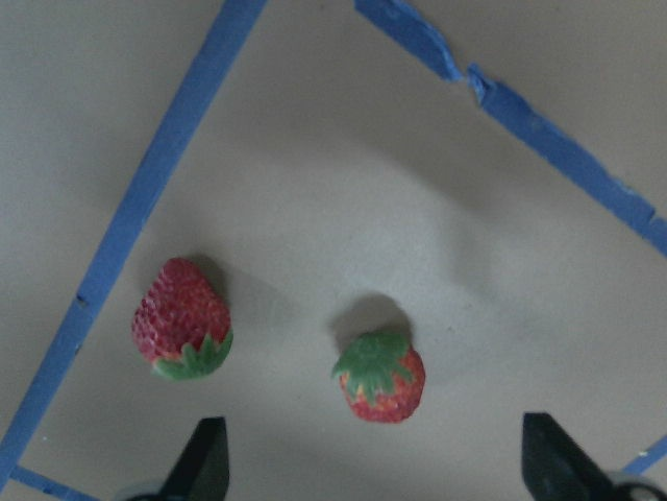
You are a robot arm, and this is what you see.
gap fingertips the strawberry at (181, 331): 6.9 cm.
